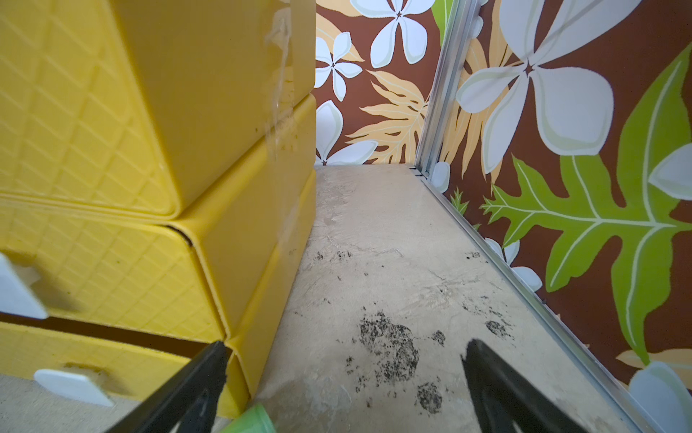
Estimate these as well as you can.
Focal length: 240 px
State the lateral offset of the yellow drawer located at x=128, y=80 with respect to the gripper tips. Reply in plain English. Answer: It's 2 inches to the left.
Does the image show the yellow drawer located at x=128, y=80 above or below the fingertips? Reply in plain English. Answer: The yellow drawer located at x=128, y=80 appears above the fingertips in the image.
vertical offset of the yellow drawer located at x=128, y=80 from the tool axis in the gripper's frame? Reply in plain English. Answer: 4 inches up in the wrist view.
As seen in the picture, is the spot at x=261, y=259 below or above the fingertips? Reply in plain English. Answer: The spot at x=261, y=259 appears above the fingertips in the picture.
